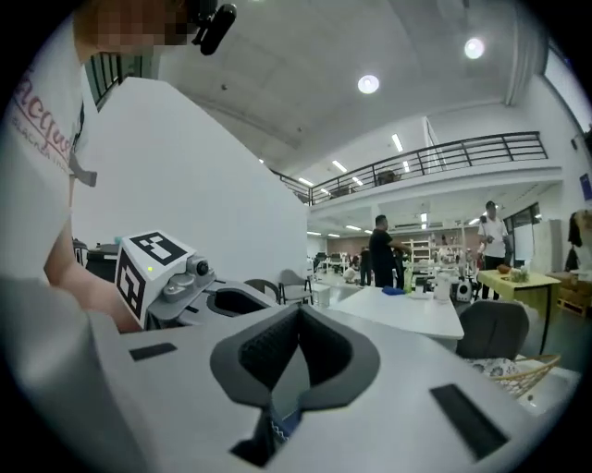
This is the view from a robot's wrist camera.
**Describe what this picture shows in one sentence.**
A fisheye wrist-camera view of a large white indoor workspace with people standing near tables, a railed upper level, and gripper hardware in the foreground next to a person in a white shirt.

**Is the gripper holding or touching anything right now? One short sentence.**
No, the jaws don't appear to be holding anything.

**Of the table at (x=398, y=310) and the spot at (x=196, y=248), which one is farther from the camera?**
the spot at (x=196, y=248)

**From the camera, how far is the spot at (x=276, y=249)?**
about 7.5 feet

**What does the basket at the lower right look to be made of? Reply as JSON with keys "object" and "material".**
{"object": "basket", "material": "wicker or a similar woven material"}

